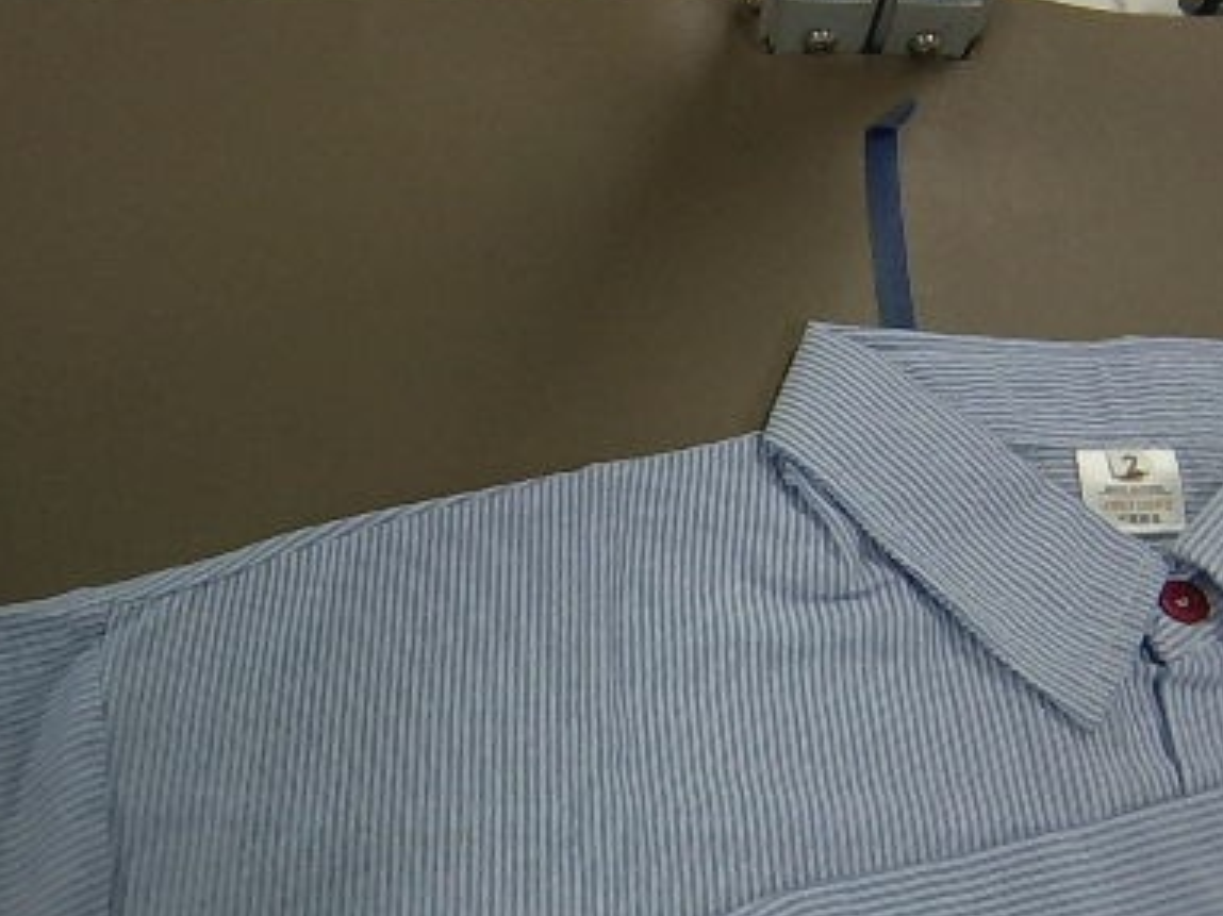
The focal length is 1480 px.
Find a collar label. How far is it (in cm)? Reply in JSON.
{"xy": [1131, 489], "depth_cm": 38.6}
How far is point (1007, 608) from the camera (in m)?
0.37
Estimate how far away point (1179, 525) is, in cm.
38.2
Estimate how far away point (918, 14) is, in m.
0.45
